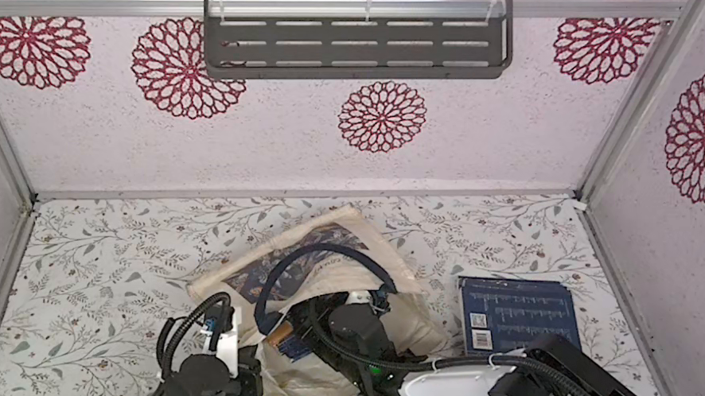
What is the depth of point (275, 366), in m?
0.974
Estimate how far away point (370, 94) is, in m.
1.108
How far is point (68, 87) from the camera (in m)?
1.077
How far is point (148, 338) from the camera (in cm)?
102.1
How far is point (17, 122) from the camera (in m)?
1.140
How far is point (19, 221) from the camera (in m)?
1.260
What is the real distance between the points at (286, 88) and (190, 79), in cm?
17.6
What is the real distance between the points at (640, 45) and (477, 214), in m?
0.403
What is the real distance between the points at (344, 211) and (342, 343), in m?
0.361
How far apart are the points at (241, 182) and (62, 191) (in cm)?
38.5
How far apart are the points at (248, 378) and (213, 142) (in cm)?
58.8
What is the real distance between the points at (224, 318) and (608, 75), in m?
0.848
